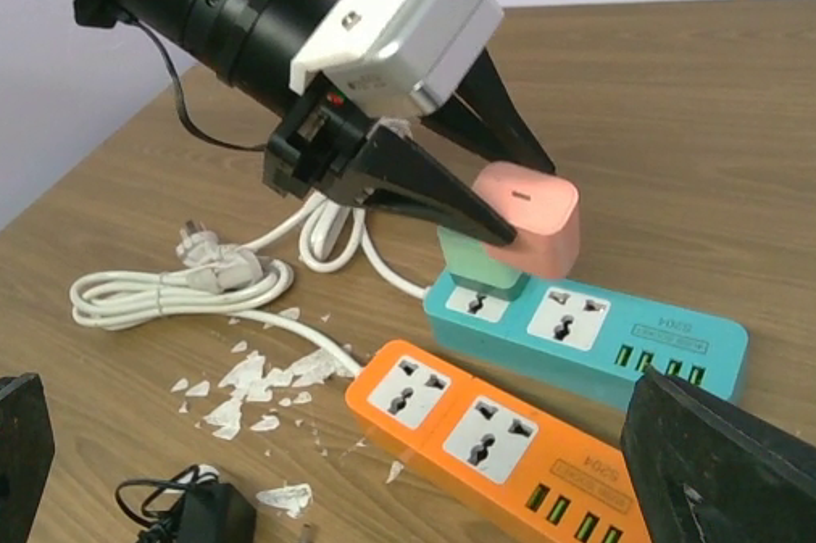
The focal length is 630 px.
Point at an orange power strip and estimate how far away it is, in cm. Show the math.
Position in the image: (539, 477)
Opposite edges: (483, 515), (550, 416)
Span in pixels = √((550 − 483)² + (515 − 416)²) = 120 px
True span ≈ 5.4 cm
Depth = focal length × true span ÷ span in pixels = 630 × 5.4 ÷ 120 = 28.4 cm
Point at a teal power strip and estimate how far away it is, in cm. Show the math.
Position in the image: (582, 339)
Opposite edges: (424, 303), (742, 380)
Span in pixels = √((742 − 424)² + (380 − 303)²) = 327 px
True span ≈ 15.8 cm
Depth = focal length × true span ÷ span in pixels = 630 × 15.8 ÷ 327 = 30.4 cm
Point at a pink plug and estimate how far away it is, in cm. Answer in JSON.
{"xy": [536, 202], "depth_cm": 25.7}
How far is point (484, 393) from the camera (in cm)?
31.1
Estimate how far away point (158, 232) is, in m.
0.578
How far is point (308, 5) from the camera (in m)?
0.239
